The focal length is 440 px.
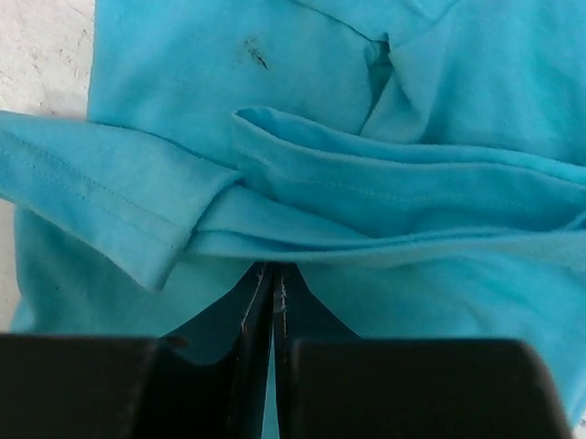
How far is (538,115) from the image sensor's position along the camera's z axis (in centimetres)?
12.1

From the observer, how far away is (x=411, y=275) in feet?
0.443

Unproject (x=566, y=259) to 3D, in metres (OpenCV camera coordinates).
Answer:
(0.076, 0.011, 0.119)

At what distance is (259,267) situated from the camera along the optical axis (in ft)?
0.425

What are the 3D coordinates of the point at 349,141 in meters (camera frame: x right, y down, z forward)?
(0.017, -0.023, 0.128)

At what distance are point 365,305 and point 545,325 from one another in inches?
2.09

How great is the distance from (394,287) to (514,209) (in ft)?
0.138

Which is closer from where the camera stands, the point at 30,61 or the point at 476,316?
the point at 476,316

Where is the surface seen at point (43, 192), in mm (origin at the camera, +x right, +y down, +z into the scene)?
(-82, -9, 142)

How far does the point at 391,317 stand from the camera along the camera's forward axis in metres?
0.140

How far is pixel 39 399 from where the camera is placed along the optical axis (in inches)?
1.24

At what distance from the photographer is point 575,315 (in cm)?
12.5

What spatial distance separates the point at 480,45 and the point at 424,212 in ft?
0.163

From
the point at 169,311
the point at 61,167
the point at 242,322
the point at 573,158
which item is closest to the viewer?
the point at 242,322

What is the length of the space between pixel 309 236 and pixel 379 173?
0.027 meters

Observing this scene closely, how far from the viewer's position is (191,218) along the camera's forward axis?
0.128 meters

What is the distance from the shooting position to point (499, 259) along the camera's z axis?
127 mm

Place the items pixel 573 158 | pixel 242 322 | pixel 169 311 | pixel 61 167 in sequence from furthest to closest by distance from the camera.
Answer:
pixel 169 311 > pixel 61 167 > pixel 573 158 > pixel 242 322

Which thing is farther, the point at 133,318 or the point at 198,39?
the point at 133,318

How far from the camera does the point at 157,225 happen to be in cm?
13.1

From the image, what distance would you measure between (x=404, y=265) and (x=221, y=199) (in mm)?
60

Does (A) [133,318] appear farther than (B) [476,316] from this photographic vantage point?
Yes

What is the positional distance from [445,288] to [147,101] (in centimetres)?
11.7
